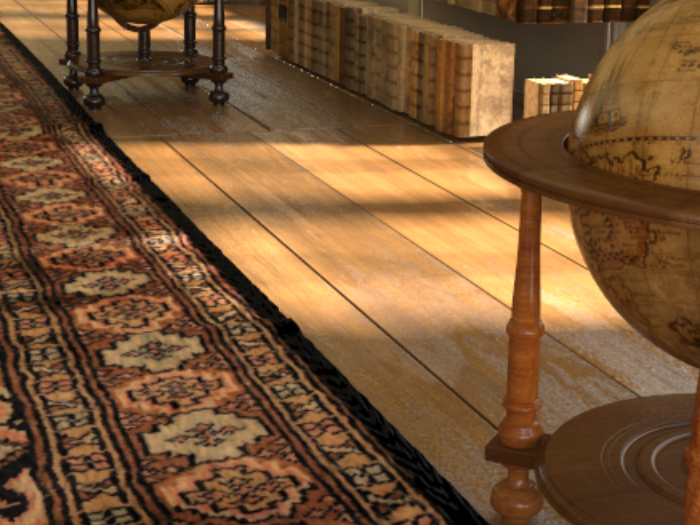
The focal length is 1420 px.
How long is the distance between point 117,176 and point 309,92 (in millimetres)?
2990

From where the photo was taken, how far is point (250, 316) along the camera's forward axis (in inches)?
195

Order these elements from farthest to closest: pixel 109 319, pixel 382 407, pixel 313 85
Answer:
pixel 313 85 → pixel 109 319 → pixel 382 407

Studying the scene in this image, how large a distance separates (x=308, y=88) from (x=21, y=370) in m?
5.65

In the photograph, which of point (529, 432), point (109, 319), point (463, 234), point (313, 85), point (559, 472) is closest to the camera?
point (559, 472)

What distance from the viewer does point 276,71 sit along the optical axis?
34.7ft

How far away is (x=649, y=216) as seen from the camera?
256cm

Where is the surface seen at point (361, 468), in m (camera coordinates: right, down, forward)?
(0.03, 0.54, 3.76)

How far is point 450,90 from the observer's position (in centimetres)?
807

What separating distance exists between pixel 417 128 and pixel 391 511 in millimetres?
5179

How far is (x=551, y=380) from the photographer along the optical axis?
446 centimetres

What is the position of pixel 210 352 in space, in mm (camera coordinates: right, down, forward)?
(-440, 286, 4603)

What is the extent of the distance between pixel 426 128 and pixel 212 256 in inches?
122

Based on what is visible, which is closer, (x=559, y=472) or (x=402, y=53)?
(x=559, y=472)

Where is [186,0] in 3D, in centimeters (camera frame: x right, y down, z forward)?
(-103, -166, 899)

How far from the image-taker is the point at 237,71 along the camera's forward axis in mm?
10537

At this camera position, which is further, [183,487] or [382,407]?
[382,407]

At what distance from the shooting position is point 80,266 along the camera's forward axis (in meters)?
5.50

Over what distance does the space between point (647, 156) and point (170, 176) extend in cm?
460

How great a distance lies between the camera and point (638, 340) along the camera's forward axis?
4850mm

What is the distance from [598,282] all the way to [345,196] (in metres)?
3.79

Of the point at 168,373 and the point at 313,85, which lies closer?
the point at 168,373

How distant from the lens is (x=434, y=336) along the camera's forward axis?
4.84 meters
